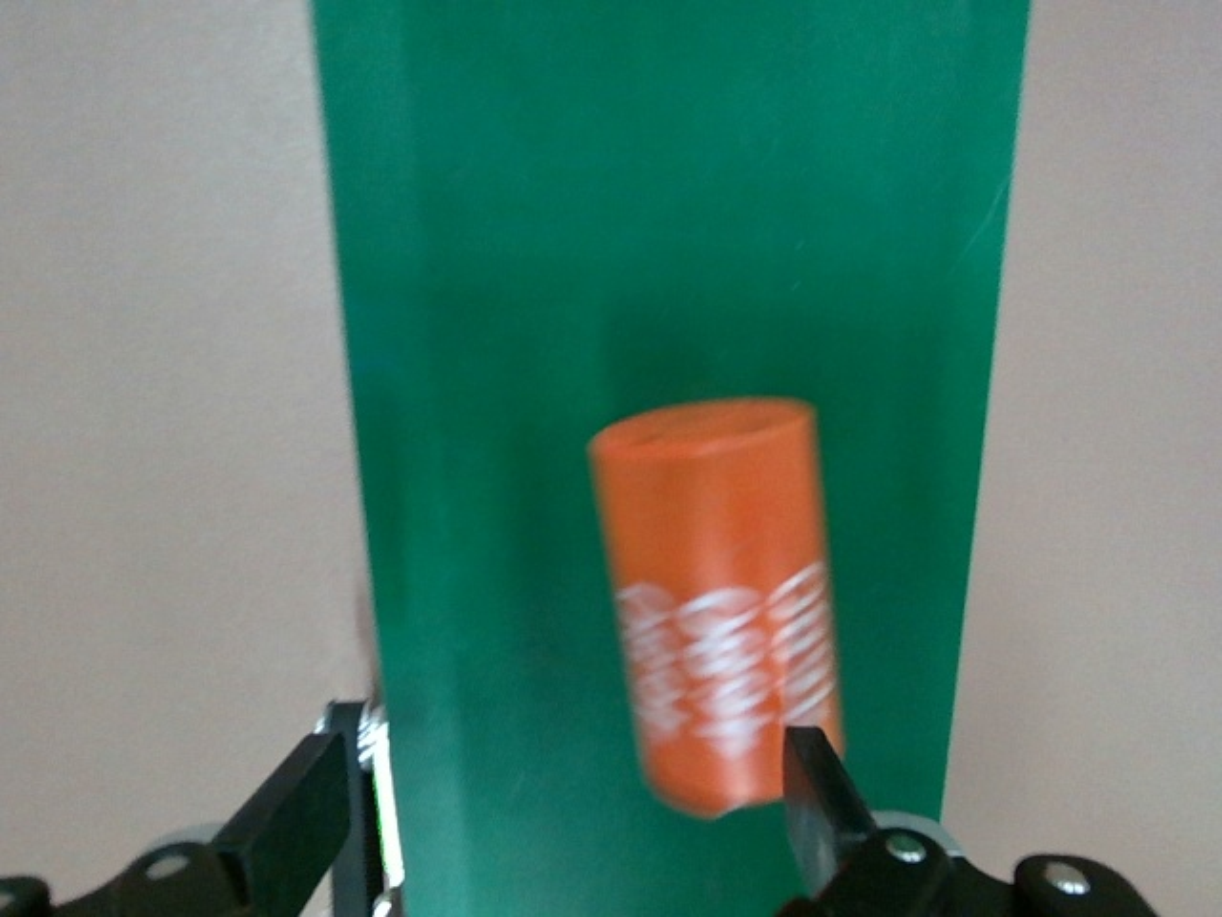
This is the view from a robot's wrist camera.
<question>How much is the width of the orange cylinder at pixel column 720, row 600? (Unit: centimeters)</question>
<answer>4.9 cm wide.</answer>
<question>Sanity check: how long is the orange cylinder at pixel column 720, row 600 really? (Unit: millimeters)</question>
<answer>It's about 92 mm long.</answer>
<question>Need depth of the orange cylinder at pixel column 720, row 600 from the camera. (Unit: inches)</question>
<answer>About 6.2 in from the camera.</answer>
